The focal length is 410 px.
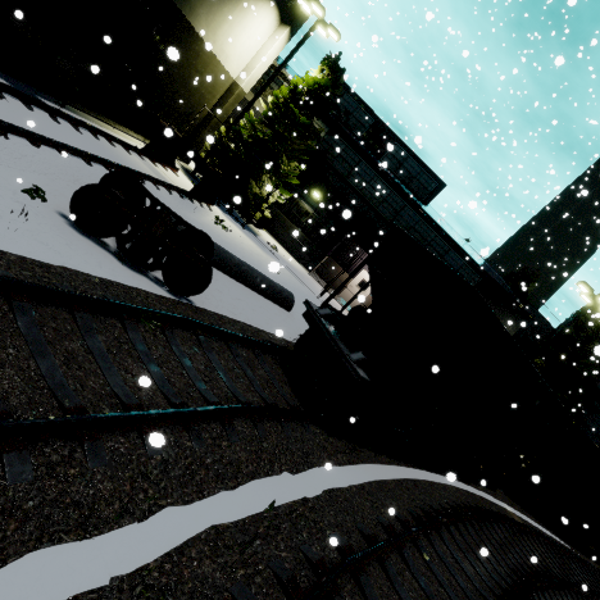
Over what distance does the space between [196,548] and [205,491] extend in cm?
79

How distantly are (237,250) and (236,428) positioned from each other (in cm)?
1115

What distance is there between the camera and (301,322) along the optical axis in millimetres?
15258

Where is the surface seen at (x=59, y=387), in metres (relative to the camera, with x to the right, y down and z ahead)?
(-2.58, 0.97, 4.71)

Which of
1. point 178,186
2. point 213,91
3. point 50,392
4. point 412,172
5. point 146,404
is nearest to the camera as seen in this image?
point 50,392

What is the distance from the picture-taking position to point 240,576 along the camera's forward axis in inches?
171

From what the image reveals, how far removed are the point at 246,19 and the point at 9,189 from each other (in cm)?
1638

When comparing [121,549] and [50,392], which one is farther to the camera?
[50,392]

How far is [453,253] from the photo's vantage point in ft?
82.0

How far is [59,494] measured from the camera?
380cm

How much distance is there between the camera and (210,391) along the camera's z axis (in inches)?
269

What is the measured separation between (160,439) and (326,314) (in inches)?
255

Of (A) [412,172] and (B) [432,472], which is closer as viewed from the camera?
(B) [432,472]

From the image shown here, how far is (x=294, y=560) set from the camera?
502 centimetres

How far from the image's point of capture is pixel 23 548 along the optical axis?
3.32 m

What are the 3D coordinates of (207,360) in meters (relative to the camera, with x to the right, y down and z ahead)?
(-1.64, 1.12, 7.57)

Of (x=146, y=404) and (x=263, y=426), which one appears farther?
(x=263, y=426)

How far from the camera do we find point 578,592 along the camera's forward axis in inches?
512

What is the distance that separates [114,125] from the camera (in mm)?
17903

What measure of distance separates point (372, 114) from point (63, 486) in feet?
93.7

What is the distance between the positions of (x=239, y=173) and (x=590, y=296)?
758 inches

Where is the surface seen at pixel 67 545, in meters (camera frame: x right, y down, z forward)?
(-1.93, 2.07, 3.55)

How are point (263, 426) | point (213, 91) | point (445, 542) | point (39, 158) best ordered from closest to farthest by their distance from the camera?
1. point (263, 426)
2. point (445, 542)
3. point (39, 158)
4. point (213, 91)
